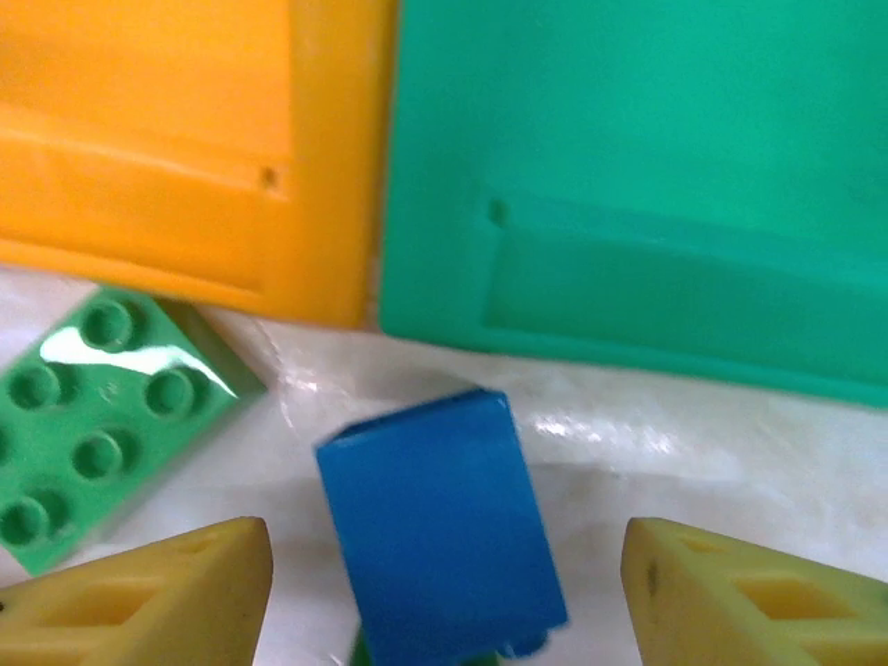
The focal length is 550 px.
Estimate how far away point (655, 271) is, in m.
0.081
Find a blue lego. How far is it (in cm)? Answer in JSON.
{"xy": [430, 507], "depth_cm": 8.6}
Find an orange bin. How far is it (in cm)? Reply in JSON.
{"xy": [168, 153], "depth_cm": 7.6}
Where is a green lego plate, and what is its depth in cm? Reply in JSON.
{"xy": [97, 408], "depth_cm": 9.5}
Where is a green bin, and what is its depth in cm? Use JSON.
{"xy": [638, 193], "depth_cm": 11.8}
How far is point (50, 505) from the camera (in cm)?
9.4
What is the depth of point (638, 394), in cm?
11.9
